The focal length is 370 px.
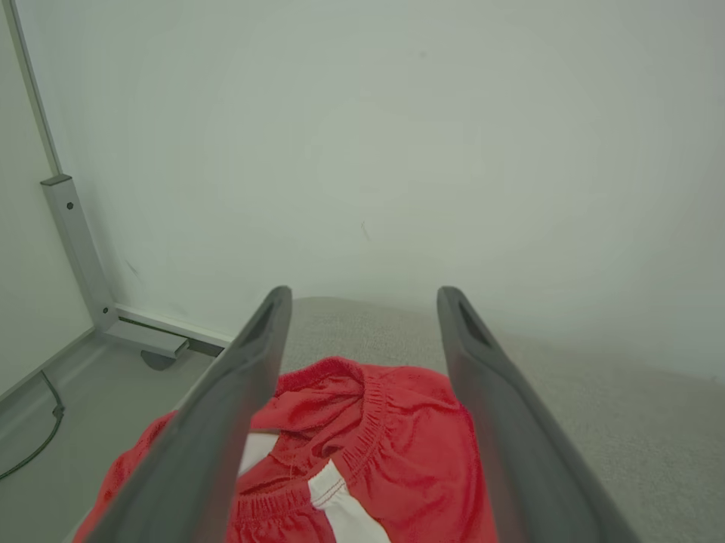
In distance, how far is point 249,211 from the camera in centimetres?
53.1

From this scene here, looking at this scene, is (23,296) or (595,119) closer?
(595,119)

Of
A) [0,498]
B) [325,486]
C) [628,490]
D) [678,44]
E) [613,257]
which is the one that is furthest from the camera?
[0,498]

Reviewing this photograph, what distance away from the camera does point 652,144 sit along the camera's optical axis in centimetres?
37.1

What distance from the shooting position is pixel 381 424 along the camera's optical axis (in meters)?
0.217

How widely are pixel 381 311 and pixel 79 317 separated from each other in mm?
563

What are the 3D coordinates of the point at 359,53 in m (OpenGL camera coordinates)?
(-0.003, 0.240, -0.396)

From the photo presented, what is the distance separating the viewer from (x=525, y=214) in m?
0.437

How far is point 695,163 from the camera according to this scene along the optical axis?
0.369 meters

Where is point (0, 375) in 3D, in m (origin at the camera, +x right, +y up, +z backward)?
(-0.532, -0.154, -0.518)

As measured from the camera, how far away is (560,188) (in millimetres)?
413

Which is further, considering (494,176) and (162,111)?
(162,111)

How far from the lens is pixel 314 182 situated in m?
0.484

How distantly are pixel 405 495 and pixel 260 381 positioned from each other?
0.153 m

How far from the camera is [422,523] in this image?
0.634ft

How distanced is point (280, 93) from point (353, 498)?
0.426 meters

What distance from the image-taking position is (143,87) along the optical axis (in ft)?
1.563

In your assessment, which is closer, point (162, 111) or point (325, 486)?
point (325, 486)

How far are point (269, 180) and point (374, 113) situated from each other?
169mm

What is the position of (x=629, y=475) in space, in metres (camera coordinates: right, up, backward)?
(0.176, -0.135, -0.241)

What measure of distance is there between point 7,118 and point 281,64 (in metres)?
0.370

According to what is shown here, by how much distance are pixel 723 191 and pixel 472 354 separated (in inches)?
18.75

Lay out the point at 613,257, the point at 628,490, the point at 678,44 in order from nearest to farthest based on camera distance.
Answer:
the point at 628,490
the point at 678,44
the point at 613,257
